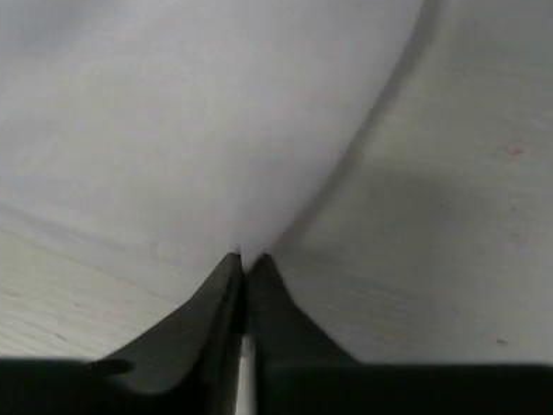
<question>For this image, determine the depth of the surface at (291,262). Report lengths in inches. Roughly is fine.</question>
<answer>6 inches</answer>
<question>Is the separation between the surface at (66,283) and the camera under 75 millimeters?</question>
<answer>no</answer>
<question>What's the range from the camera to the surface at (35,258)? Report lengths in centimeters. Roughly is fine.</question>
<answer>18 centimeters</answer>
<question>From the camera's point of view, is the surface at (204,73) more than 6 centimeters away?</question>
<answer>yes</answer>
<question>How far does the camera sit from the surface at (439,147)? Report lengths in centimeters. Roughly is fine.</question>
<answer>13 centimeters</answer>
